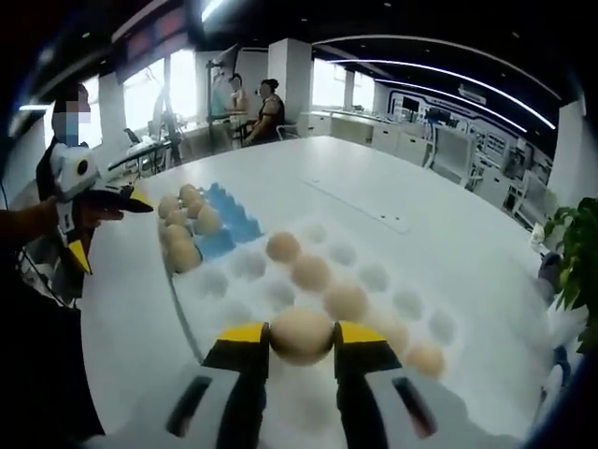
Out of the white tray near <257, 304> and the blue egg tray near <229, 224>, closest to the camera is the white tray.
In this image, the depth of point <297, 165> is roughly 62 cm.
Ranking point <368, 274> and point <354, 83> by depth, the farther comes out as point <354, 83>.
